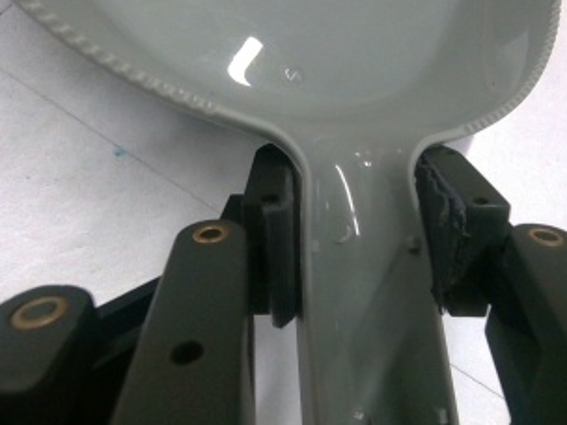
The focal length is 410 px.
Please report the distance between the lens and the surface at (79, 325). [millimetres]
60 mm
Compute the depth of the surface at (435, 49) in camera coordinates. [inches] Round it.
5 in
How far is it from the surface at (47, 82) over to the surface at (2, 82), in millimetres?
10 mm
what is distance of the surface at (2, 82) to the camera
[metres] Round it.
0.11 m
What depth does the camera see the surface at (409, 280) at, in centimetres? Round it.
9 cm
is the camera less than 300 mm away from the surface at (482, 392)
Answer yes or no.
Yes
